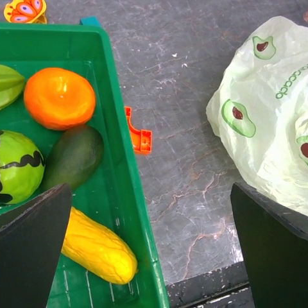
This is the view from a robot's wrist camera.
Euclidean distance the rigid green plastic tray at <6, 24> to the dark green avocado-like fruit at <73, 156>: 181 millimetres
camera-to-dark green avocado-like fruit at <73, 156> distance: 314 millimetres
the round orange fruit at <59, 97> span across: 82 millimetres
camera depth of the rigid green plastic tray at <6, 24>: 331 millimetres
